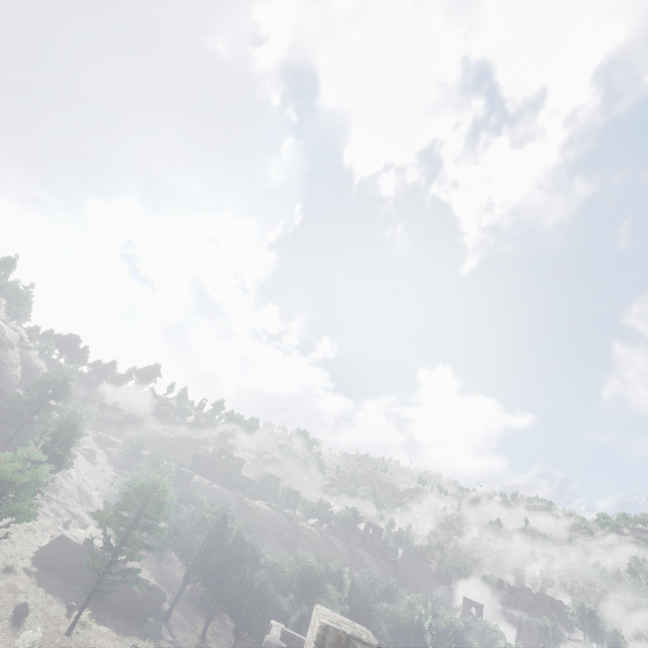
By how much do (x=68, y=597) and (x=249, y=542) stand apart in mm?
17882

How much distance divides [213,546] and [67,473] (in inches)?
983

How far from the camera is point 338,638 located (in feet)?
20.0

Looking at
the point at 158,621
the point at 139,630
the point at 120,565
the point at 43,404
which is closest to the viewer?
the point at 139,630

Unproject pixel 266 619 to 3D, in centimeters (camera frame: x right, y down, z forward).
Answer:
(-652, 3362, 3691)

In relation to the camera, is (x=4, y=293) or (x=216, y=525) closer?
(x=216, y=525)

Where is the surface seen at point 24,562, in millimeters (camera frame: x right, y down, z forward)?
(-24760, 19732, 26812)

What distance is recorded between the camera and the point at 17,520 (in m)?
19.4

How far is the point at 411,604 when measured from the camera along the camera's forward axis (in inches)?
1953

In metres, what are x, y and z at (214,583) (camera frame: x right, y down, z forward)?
(-12.50, 29.56, 36.88)

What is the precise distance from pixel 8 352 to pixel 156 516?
3613 centimetres

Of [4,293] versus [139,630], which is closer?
[139,630]

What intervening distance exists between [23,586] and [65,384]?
23.2 metres

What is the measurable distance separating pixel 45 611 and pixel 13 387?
32429 millimetres

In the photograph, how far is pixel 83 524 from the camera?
41.2 metres

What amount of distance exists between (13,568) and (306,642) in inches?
1272

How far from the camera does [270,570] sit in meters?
39.4

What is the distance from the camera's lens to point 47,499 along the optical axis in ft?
128

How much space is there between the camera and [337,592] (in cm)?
3772

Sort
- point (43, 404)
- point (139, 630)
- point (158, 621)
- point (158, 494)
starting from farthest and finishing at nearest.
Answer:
point (43, 404), point (158, 621), point (139, 630), point (158, 494)

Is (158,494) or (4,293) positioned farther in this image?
(4,293)

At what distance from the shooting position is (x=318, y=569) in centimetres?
3909

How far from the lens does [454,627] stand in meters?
55.9
